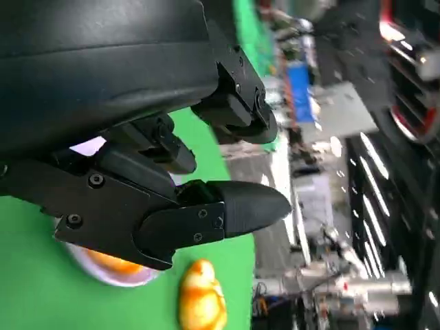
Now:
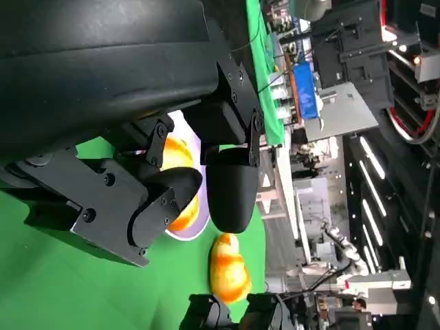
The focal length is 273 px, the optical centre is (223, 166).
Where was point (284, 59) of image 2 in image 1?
[280, 60]
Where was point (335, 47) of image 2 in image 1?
[335, 45]
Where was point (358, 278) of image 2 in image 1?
[357, 280]
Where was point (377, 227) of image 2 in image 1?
[378, 225]
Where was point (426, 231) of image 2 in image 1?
[427, 229]
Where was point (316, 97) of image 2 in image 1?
[311, 101]
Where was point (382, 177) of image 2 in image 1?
[384, 176]
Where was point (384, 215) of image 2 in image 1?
[386, 213]
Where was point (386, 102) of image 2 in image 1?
[386, 101]
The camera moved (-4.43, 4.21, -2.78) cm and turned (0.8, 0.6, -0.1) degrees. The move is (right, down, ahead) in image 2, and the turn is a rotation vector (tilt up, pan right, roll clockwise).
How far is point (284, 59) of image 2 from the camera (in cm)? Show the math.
In image 1: (280, 60)
Lens distortion: small
Without the rotation = (280, 60) rotated by (-0.8, -0.6, 0.1) degrees = (277, 65)
Disparity in x = 277 - 284 = -7 px, too small to triangulate
Depth: about 147.4 cm
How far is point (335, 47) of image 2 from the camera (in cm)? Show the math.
In image 1: (335, 45)
Lens distortion: small
Without the rotation = (335, 45) rotated by (-0.8, -0.6, 0.1) degrees = (331, 50)
Disparity in x = 331 - 335 = -4 px, too small to triangulate
Depth: about 249.5 cm
